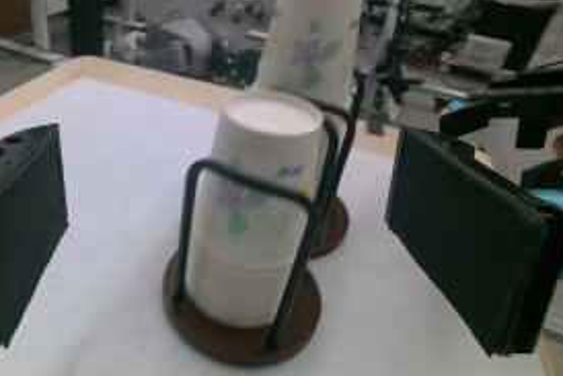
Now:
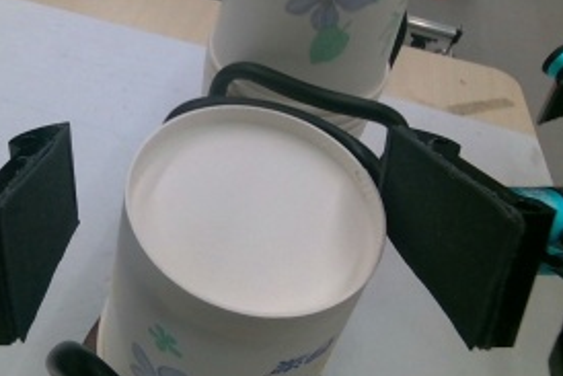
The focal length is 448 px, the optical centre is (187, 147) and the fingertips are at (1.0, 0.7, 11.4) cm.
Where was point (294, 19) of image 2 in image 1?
[294, 66]
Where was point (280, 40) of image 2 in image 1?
[288, 77]
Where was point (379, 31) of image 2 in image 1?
[336, 74]
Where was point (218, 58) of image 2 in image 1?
[259, 89]
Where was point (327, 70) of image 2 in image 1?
[313, 92]
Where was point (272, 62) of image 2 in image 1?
[286, 87]
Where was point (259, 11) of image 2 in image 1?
[279, 64]
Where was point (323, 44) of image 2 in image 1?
[309, 78]
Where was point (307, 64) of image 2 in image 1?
[302, 89]
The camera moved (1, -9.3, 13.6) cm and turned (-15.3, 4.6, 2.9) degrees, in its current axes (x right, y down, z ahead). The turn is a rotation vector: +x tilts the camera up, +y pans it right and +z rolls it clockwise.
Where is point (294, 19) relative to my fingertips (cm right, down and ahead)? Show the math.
In image 1: (294, 66)
Lens distortion: small
Corrected for the turn = (294, 66) rotated by (15.3, -4.6, -2.9) degrees = (257, -70)
Parallax in y = -70 - 19 = -89 px
Pixels from centre = -70 - 147 = -217 px
Depth = (focal length × move down - pixels from centre × move ahead) / parallax = (448 × (-9.3) - (-217) × 13.6) / (-89) = (-4166.4 - (-2951.2)) / (-89) = -1215.2 / (-89) = 13.7 cm
Right of the camera = (x - centre x) × depth / focal length = (294 - 187) × 13.7 / 448 = 3.3 cm
Down from the camera = (y - centre y) × depth / focal length = (19 - 147) × 13.7 / 448 = -3.9 cm
From the fingertips = (right, down, depth) - fingertips = (3.3, -3.9, 13.7) - (1.0, 0.7, 11.4) = (2.3, -4.6, 2.3) cm
Between the fingers? no
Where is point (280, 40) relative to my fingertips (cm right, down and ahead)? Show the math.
In image 1: (288, 77)
Lens distortion: small
Corrected for the turn = (288, 77) rotated by (15.3, -4.6, -2.9) degrees = (250, -57)
Parallax in y = -57 - 40 = -97 px
Pixels from centre = -57 - 147 = -204 px
Depth = (focal length × move down - pixels from centre × move ahead) / parallax = (448 × (-9.3) - (-204) × 13.6) / (-97) = (-4166.4 - (-2774.4)) / (-97) = -1392 / (-97) = 14.4 cm
Right of the camera = (x - centre x) × depth / focal length = (280 - 187) × 14.4 / 448 = 3.0 cm
Down from the camera = (y - centre y) × depth / focal length = (40 - 147) × 14.4 / 448 = -3.4 cm
From the fingertips = (right, down, depth) - fingertips = (3.0, -3.4, 14.4) - (1.0, 0.7, 11.4) = (2.0, -4.1, 3.0) cm
Between the fingers? no
